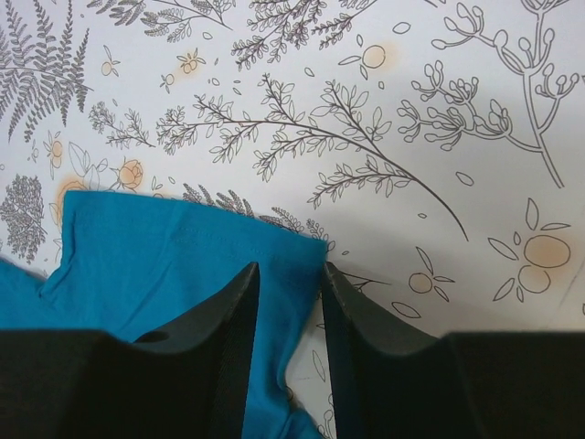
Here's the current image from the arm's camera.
Operator: what depth is point (31, 25) at
Options: 9.4 inches | 6.4 inches
Robot: 9.4 inches
Operator: what depth is point (246, 375) at
Options: 4.2 inches | 0.9 inches | 2.5 inches | 1.4 inches
Robot: 4.2 inches
Operator: what depth is point (487, 240) at
Options: 5.0 inches | 2.4 inches | 21.1 inches | 10.2 inches
Robot: 5.0 inches
Operator: what depth is point (569, 68) at
Options: 8.8 inches | 4.4 inches
Robot: 4.4 inches
Operator: what depth is point (150, 266) at
Options: 7.8 inches | 15.4 inches | 30.4 inches | 60.2 inches
Robot: 7.8 inches
Operator: what depth is point (236, 338) at
Options: 7.2 inches | 0.8 inches | 3.5 inches | 1.7 inches
Robot: 3.5 inches
Operator: Distance from point (487, 240) to point (31, 25)?
Options: 29.5 inches | 18.8 inches | 12.0 inches | 46.3 inches
Robot: 12.0 inches
